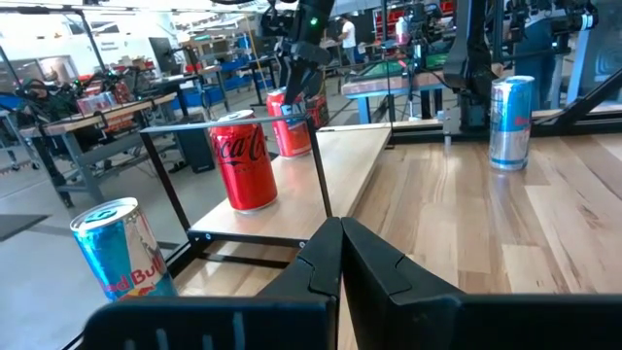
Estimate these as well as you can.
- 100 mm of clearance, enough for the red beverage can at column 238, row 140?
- Yep
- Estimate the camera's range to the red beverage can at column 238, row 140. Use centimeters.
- 37.3 cm
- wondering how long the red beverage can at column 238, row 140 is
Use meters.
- 0.111 m
